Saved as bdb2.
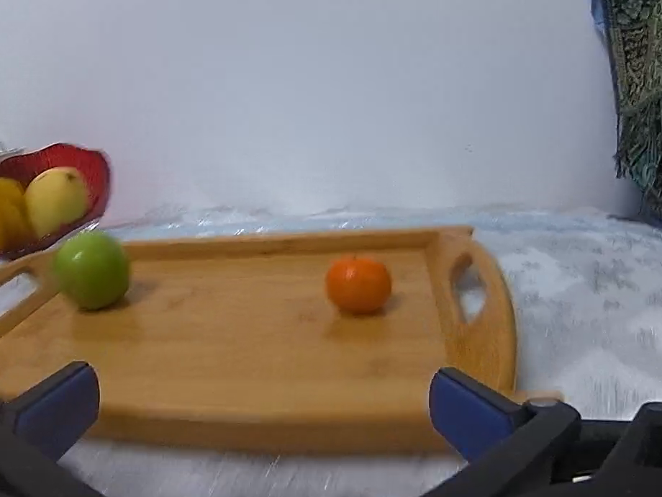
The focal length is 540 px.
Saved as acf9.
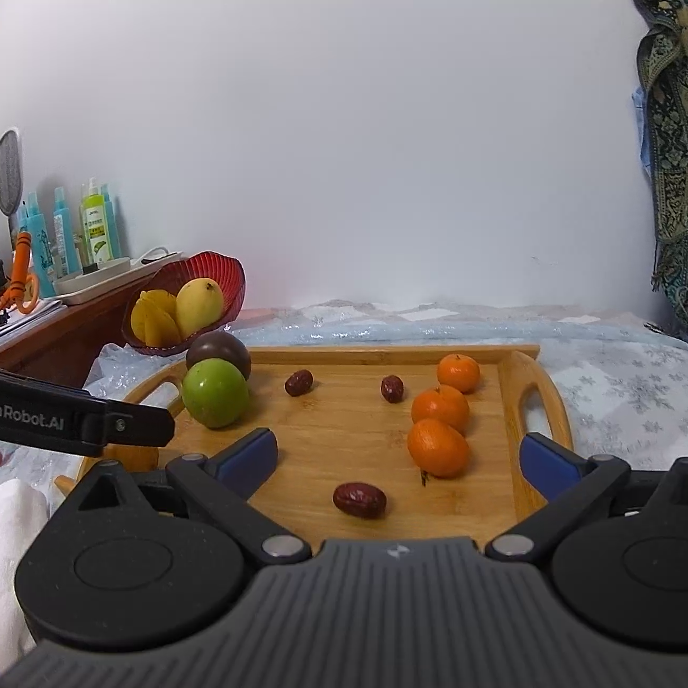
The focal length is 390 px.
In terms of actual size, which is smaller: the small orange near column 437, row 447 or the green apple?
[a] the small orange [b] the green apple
[a]
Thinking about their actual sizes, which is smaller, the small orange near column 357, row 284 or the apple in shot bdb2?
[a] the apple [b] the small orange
[b]
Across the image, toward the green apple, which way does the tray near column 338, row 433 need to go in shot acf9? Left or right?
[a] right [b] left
[b]
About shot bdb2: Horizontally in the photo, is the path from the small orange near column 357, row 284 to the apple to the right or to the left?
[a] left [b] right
[a]
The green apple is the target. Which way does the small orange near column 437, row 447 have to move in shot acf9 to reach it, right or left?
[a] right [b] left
[b]
